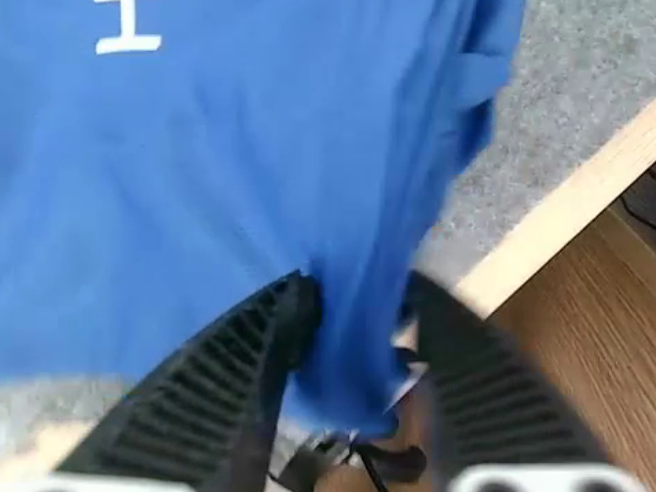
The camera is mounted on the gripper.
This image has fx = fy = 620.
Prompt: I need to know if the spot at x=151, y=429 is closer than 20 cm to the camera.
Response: yes

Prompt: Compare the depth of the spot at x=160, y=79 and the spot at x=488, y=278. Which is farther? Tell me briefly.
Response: The spot at x=488, y=278, I'd say.

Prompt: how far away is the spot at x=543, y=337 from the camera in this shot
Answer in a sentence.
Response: The depth is 37.9 cm.

